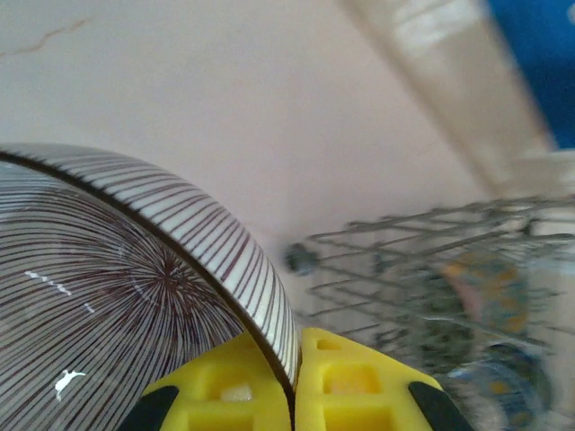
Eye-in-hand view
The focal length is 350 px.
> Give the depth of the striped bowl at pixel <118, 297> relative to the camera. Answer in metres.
0.135 m.
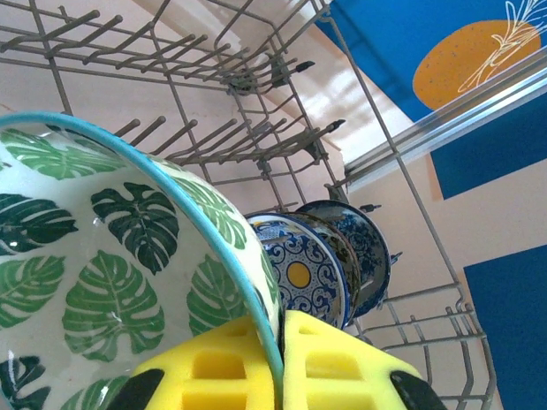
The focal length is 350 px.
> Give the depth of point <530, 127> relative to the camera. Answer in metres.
0.476 m.
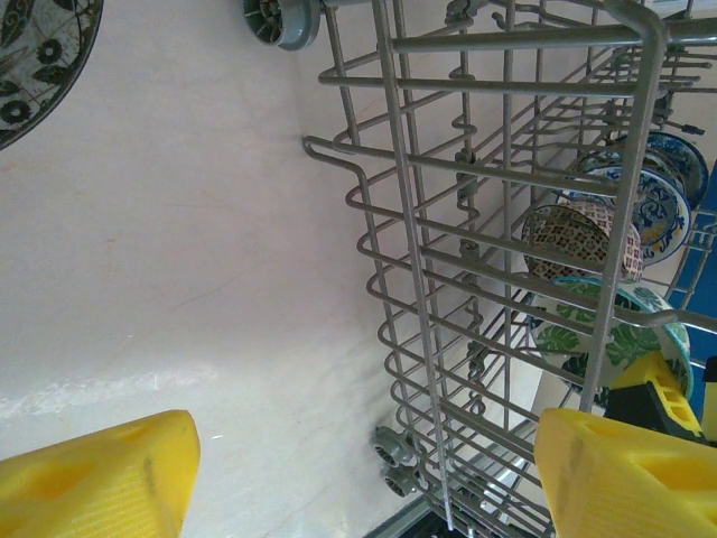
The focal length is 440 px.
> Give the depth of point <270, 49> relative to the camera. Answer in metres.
0.205 m.
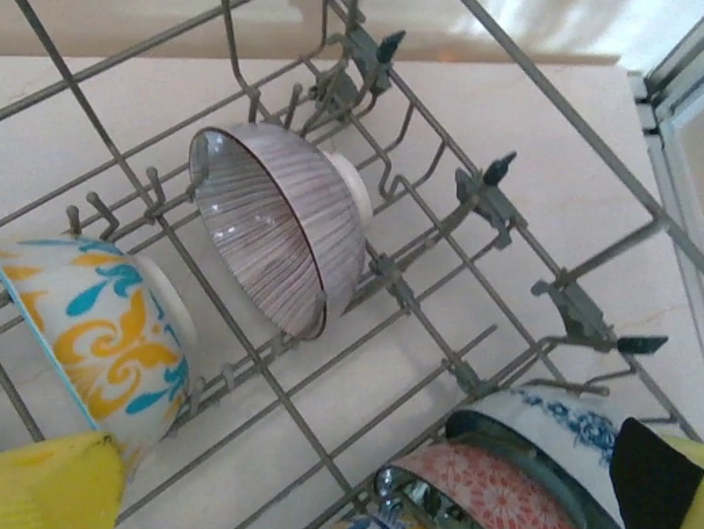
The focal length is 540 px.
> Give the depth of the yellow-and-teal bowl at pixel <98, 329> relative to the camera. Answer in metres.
0.190 m.
